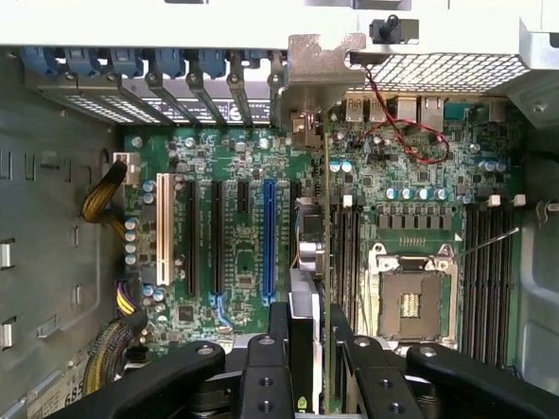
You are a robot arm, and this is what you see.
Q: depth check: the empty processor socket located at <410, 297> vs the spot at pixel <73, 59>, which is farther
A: the empty processor socket located at <410, 297>
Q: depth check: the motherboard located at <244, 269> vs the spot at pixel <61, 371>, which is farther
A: the motherboard located at <244, 269>
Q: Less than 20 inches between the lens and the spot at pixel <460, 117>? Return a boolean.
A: true
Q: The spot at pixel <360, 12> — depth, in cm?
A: ~14.4 centimeters
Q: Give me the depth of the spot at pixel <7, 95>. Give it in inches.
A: ~6.8 inches
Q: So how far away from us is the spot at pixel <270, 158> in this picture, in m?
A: ~0.295 meters
